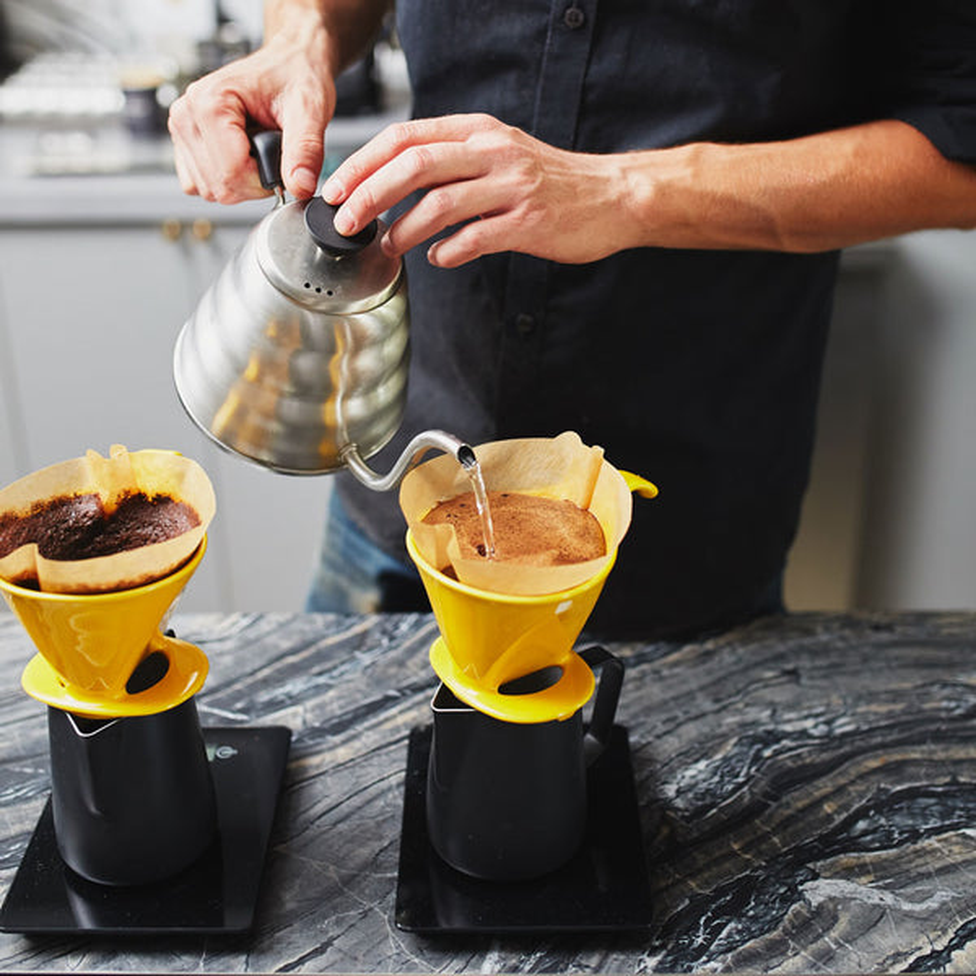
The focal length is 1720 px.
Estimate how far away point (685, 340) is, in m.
1.252
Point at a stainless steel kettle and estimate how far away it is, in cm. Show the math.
Location: (303, 347)
Opposite edges: (257, 135), (332, 470)
Span in pixels = sqrt((332 - 257)**2 + (470 - 135)**2) = 343 px
Physical span ~ 18.9 cm
Depth = focal length * physical span / span in pixels = 1720 * 18.9 / 343 = 94.8 cm
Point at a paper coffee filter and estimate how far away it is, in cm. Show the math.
Location: (526, 479)
Opposite edges: (407, 522), (630, 493)
Span in pixels = sqrt((630 - 407)**2 + (522 - 493)**2) = 225 px
Physical span ~ 12.7 cm
Depth = focal length * physical span / span in pixels = 1720 * 12.7 / 225 = 97.1 cm
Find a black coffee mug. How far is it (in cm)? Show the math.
Location: (514, 779)
Opposite edges: (449, 864), (612, 654)
Span in pixels = sqrt((612 - 449)**2 + (864 - 654)**2) = 266 px
Physical span ~ 14.8 cm
Depth = focal length * physical span / span in pixels = 1720 * 14.8 / 266 = 95.7 cm
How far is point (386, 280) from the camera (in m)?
0.955
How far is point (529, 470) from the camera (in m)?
0.992
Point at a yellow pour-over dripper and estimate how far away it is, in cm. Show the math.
Location: (509, 644)
Opposite edges: (407, 550), (592, 679)
Span in pixels = sqrt((592 - 407)**2 + (679 - 550)**2) = 226 px
Physical span ~ 12.1 cm
Depth = focal length * physical span / span in pixels = 1720 * 12.1 / 226 = 92.1 cm
